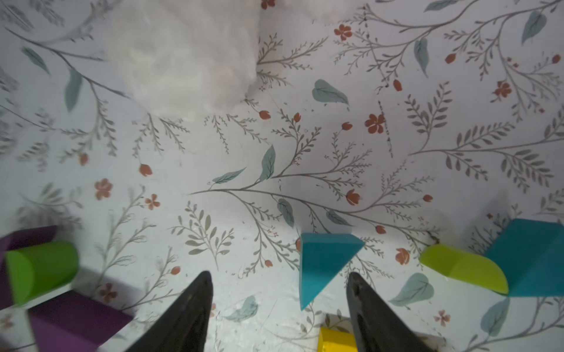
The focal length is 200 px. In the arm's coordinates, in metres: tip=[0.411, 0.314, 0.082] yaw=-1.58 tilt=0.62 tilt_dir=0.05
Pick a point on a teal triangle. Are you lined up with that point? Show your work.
Teal triangle: pixel (323, 259)
Going straight down, the gripper lands at: (284, 253)
Offset right in the picture ≈ 0.026 m
Offset up in the picture ≈ 0.003 m
Picture right, in the arm's axes = (cos(yaw), sin(yaw)) = (cos(-1.58), sin(-1.58)) = (-0.009, -1.000)
Picture up, in the arm's axes = (-sin(yaw), cos(yaw)) = (1.000, -0.009)
Move = offset right × picture right + offset up × picture up = 0.026 × (-0.009, -1.000) + 0.003 × (1.000, -0.009) = (0.003, -0.026) m
New position = tip + move = (0.411, 0.314) + (0.003, -0.026) = (0.414, 0.288) m
Length of the move = √(0.003² + (-0.026)²) = 0.026 m
Lined up (within 0.02 m)? 0.026 ≥ 0.02, so no
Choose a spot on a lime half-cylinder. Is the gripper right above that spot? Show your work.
Lime half-cylinder: pixel (460, 267)
Going straight down, the gripper lands at: (284, 253)
Offset right in the picture ≈ 0.111 m
Offset up in the picture ≈ 0.000 m
Picture right, in the arm's axes = (cos(yaw), sin(yaw)) = (cos(-1.58), sin(-1.58)) = (-0.009, -1.000)
Picture up, in the arm's axes = (-sin(yaw), cos(yaw)) = (1.000, -0.009)
Move = offset right × picture right + offset up × picture up = 0.111 × (-0.009, -1.000) + 0.000 × (1.000, -0.009) = (-0.001, -0.111) m
New position = tip + move = (0.411, 0.314) + (-0.001, -0.111) = (0.410, 0.203) m
Length of the move = √((-0.001)² + (-0.111)²) = 0.111 m
Lined up (within 0.02 m)? 0.111 ≥ 0.02, so no
